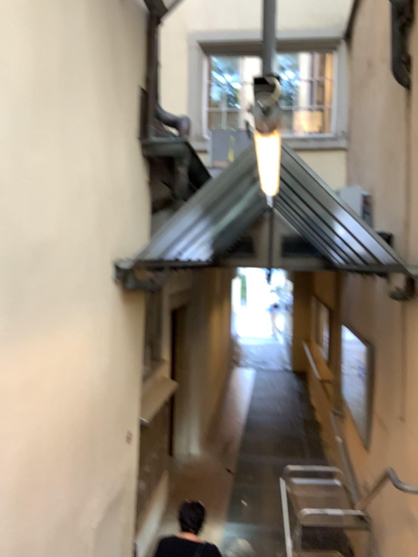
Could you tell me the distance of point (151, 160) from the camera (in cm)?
376

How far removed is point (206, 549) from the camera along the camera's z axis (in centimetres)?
343

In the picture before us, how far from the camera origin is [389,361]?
3637 mm

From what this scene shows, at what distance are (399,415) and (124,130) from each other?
247 centimetres

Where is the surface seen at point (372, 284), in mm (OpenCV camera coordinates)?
(1283, 45, 4207)

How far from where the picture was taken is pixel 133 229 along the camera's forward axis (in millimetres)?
3550

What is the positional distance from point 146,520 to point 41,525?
86.3 inches

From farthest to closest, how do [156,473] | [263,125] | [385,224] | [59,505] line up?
[156,473], [385,224], [59,505], [263,125]

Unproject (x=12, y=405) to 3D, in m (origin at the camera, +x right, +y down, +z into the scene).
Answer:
(-0.77, 0.50, 2.08)

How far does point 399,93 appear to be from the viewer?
355 cm

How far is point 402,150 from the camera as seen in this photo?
3.51 m

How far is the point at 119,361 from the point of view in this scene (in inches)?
137

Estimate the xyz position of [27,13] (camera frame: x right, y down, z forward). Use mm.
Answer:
(-702, -1022, 2040)

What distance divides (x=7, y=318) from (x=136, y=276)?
1.57 metres

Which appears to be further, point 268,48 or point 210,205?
point 210,205

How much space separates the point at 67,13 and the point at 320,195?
5.84ft

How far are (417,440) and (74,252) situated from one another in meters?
2.10

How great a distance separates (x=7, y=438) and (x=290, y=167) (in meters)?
2.32

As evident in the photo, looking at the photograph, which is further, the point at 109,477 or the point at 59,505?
the point at 109,477

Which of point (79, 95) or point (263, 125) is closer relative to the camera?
point (263, 125)

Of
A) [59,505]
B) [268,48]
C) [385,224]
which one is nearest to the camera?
[268,48]

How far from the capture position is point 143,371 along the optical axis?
4611 mm

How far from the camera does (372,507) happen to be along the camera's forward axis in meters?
4.05
